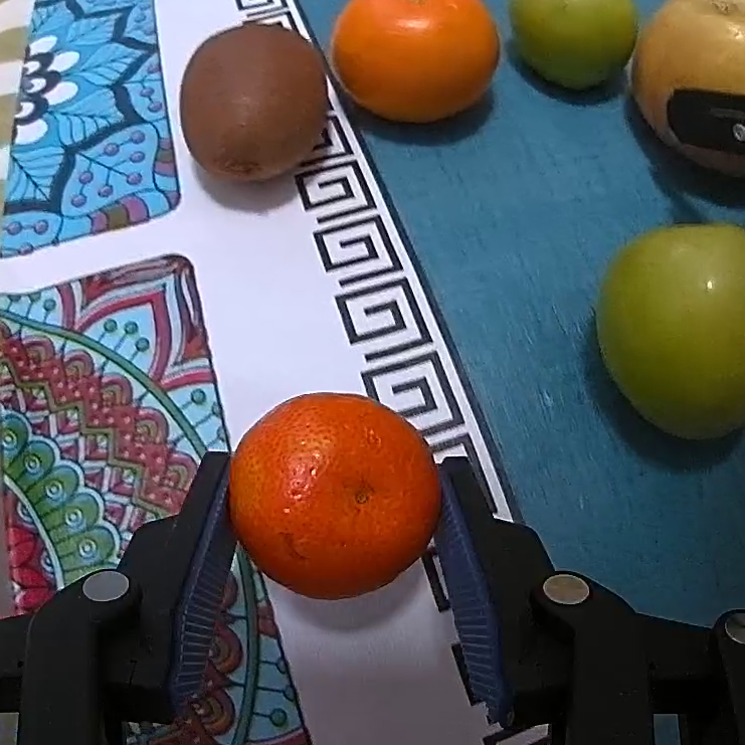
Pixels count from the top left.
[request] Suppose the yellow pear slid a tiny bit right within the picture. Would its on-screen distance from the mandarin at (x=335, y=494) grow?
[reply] yes
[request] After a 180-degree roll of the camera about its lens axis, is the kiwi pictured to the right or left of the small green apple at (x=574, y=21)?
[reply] right
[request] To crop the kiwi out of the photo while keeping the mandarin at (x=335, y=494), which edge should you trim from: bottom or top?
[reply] top
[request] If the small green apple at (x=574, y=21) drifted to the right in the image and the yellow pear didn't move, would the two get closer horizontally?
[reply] yes
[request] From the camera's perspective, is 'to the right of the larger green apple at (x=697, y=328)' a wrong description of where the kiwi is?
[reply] yes
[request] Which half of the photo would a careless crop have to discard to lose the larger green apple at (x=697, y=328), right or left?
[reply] right
